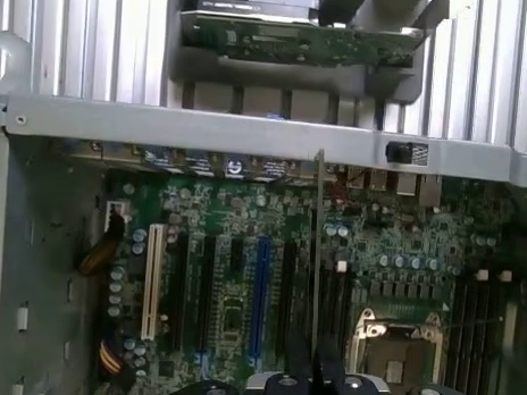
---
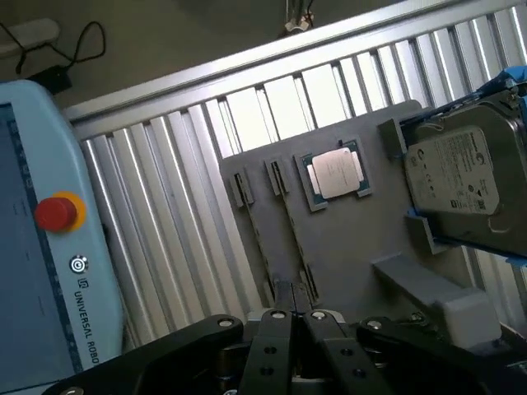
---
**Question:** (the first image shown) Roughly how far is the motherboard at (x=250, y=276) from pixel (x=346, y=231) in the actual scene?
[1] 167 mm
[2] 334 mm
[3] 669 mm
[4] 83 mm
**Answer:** [4] 83 mm

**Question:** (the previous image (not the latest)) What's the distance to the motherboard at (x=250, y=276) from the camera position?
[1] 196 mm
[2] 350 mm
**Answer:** [2] 350 mm

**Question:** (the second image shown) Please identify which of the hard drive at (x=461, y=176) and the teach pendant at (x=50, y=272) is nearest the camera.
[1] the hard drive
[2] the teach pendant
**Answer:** [1] the hard drive

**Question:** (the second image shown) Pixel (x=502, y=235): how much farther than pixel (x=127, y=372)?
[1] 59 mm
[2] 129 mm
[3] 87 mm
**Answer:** [2] 129 mm

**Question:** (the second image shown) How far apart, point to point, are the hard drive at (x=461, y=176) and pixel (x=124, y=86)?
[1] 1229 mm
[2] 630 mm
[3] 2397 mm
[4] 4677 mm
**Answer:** [1] 1229 mm

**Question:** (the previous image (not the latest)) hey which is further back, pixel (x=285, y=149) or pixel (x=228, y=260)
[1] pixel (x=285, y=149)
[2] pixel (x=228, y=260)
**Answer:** [2] pixel (x=228, y=260)

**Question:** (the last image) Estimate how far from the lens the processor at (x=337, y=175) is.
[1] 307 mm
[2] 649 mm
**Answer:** [1] 307 mm

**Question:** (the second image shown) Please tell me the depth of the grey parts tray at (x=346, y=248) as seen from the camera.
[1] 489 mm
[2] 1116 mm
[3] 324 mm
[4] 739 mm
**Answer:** [3] 324 mm

